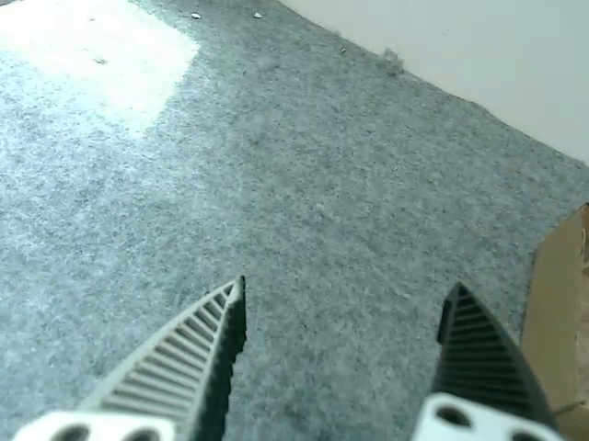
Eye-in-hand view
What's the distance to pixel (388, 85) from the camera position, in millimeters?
About 434 millimeters.

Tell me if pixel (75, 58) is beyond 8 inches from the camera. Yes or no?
Yes

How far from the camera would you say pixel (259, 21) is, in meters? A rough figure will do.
0.45 meters, roughly.

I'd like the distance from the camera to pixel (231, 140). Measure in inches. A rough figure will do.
Roughly 12 inches.

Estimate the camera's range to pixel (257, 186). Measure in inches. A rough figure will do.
The camera is 11 inches from pixel (257, 186).

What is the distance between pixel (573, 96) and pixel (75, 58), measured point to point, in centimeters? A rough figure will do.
About 45 centimeters, straight-line.

